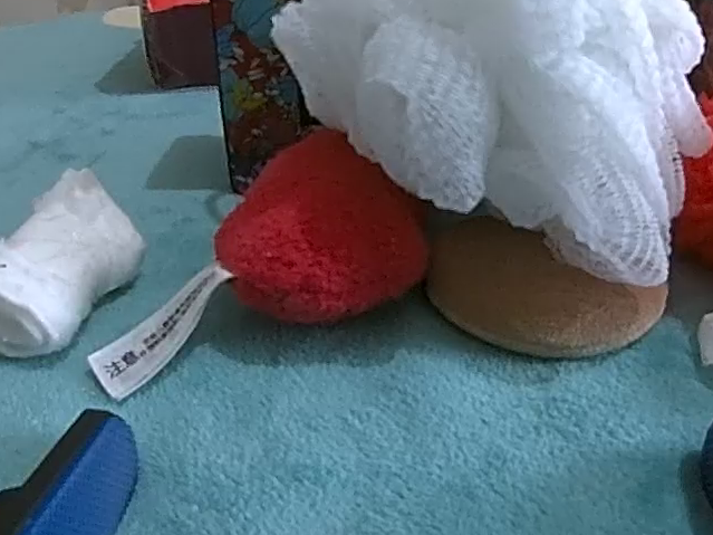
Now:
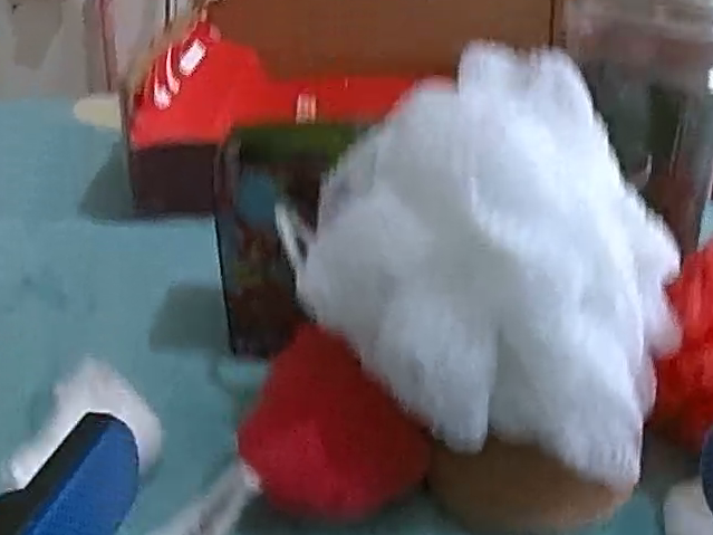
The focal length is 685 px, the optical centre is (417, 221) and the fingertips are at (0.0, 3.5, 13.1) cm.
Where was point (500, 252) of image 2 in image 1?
out of view
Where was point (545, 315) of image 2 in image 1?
[542, 50]
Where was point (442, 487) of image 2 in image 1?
[441, 291]
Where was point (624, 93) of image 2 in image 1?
out of view
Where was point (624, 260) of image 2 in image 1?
[636, 16]
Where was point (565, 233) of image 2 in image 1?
out of view
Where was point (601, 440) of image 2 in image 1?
[619, 215]
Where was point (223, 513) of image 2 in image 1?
[188, 311]
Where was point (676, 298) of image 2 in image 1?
[704, 102]
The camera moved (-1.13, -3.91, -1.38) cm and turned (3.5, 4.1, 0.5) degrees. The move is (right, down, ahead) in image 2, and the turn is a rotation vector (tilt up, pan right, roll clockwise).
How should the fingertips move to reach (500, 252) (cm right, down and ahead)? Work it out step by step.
Match in image 1: out of view, so can't triangulate
Depth ≈ 12.2 cm
Right of the camera = (x - centre x) × depth / focal length = (500 - 417) × 12.2 / 685 = 1.5 cm
Down from the camera = (y - centre y) × depth / focal length = (252 - 221) × 12.2 / 685 = 0.6 cm
Offset = (right, down, depth) - fingertips = (1.5, 0.6, 12.2) - (0.0, 3.5, 13.1) = (1.5, -2.9, -0.9) cm
Would closing now pinch that exact spot? no
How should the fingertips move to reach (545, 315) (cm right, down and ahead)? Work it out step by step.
Match in image 1: (542, 50)
Lens distortion: small
Without the rotation = (542, 50) rotated by (-3.5, -4.1, -0.5) degrees = (489, 95)
Shift in y = 95 - 315 = -220 px
Pixels from centre = 95 - 221 = -126 px
Depth = (focal length × move down - pixels from centre × move ahead) / shift = (685 × (-3.91) - (-126) × (-1.38)) / (-220) = (-2678.35 - 173.88) / (-220) = -2852.23 / (-220) = 13.0 cm
Right of the camera = (x - centre x) × depth / focal length = (545 - 417) × 13.0 / 685 = 2.4 cm
Down from the camera = (y - centre y) × depth / focal length = (315 - 221) × 13.0 / 685 = 1.8 cm
Offset = (right, down, depth) - fingertips = (2.4, 1.8, 13.0) - (0.0, 3.5, 13.1) = (2.4, -1.7, -0.1) cm
Would closing now pinch that exact spot? maybe
